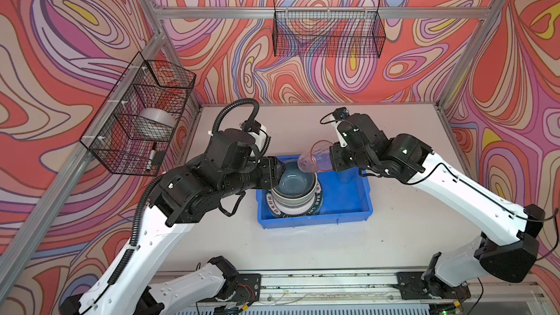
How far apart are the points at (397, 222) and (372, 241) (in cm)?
10.7
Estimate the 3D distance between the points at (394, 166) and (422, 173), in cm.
4.8
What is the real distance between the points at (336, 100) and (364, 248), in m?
0.70
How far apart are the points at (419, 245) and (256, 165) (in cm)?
62.6
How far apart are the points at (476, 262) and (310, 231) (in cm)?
48.8
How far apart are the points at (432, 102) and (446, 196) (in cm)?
97.2
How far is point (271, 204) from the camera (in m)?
0.86
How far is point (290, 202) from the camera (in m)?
0.79
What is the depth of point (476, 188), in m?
0.44
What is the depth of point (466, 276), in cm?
56.4
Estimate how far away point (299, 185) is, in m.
0.87
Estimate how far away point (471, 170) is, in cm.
107.2
